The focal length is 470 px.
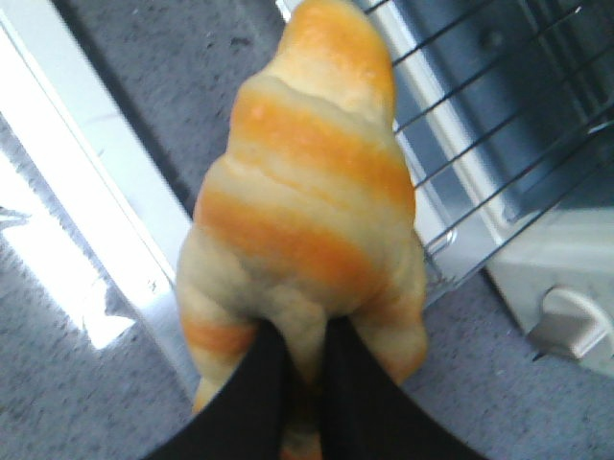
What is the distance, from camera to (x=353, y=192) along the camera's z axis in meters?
0.113

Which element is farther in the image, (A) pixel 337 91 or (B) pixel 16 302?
(B) pixel 16 302

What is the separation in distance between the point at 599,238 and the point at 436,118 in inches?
3.88

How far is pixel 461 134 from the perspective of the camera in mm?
252

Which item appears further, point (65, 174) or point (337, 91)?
point (65, 174)

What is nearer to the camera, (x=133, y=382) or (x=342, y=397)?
(x=342, y=397)

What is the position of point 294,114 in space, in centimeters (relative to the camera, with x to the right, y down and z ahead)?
(-0.4, -2.6, 11.4)

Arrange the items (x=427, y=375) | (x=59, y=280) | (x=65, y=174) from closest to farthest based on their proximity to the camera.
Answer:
(x=65, y=174), (x=59, y=280), (x=427, y=375)

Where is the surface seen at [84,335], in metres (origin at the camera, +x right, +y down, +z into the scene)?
(-0.110, 0.057, 0.231)

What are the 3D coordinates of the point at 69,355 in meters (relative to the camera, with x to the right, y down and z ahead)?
(-0.116, 0.065, 0.229)

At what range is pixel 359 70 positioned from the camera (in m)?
0.125

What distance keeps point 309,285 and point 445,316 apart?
20.2cm

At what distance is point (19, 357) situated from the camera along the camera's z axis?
223 millimetres

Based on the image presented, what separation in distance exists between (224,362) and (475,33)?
234mm

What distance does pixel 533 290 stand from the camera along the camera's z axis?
23.1 cm

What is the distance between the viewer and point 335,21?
0.417 ft

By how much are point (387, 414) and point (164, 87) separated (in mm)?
214

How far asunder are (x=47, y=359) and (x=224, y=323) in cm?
16.2

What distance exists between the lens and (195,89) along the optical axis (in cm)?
24.6

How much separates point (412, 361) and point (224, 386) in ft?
0.200

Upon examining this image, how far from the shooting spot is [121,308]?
236mm

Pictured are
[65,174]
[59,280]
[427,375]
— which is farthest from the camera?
[427,375]

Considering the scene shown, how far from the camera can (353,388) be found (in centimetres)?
7.9
